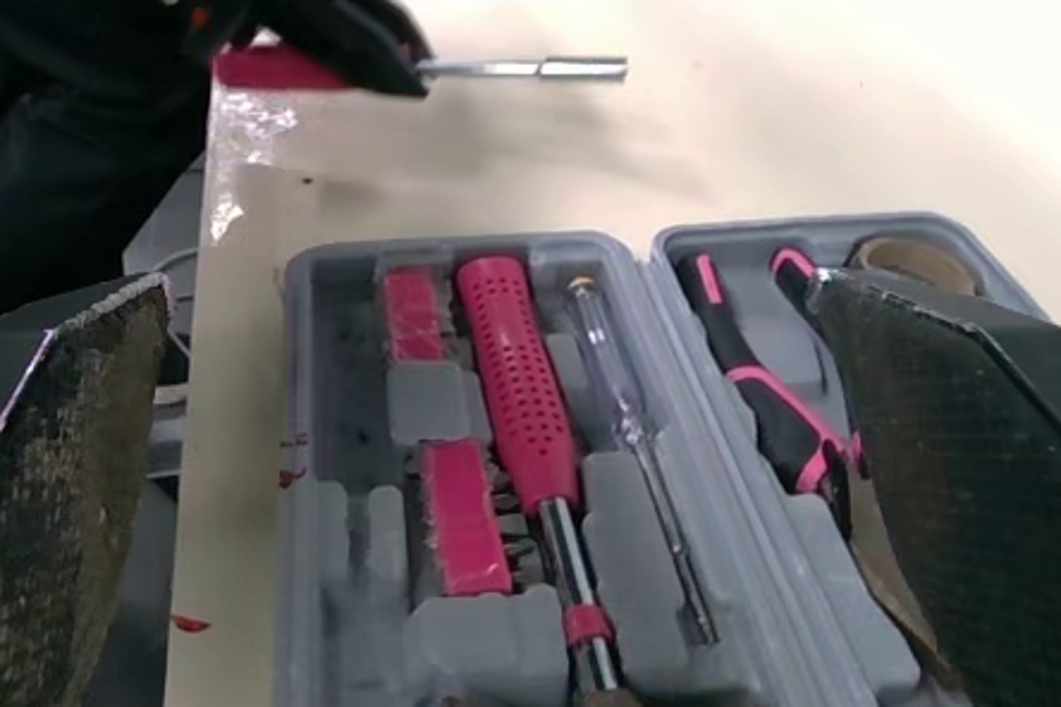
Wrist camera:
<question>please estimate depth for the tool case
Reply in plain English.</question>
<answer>Approximately 221 mm.</answer>
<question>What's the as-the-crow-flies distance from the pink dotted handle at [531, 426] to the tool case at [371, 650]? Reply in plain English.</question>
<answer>I get 75 mm.</answer>
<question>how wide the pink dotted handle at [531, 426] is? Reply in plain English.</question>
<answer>21 mm wide.</answer>
